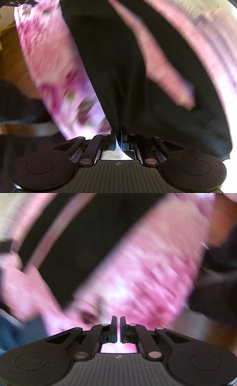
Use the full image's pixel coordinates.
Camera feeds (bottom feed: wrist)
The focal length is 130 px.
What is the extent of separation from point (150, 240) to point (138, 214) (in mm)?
65

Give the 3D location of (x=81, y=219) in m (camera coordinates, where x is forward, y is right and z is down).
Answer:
(0.274, -0.095, -0.178)

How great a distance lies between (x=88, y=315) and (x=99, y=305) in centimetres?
3.3

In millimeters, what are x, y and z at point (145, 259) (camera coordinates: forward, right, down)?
(224, 50, -56)

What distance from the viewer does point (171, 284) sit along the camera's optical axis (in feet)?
0.687

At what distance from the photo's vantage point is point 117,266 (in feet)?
0.780

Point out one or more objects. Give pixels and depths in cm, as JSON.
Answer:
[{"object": "pink bedspread", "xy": [146, 275], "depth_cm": 22.3}, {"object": "black garment", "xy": [91, 236], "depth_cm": 25.6}]

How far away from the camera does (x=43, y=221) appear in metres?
0.336

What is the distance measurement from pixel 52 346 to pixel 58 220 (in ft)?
1.248

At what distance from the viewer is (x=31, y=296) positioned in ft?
1.030

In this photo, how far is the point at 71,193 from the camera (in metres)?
0.306

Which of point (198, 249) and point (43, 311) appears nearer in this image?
point (198, 249)

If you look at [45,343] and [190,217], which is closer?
[45,343]

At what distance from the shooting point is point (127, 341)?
4.12 inches

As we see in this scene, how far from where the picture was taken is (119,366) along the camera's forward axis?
0.052m

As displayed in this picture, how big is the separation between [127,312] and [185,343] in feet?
0.536

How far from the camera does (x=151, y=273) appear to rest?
0.220 meters
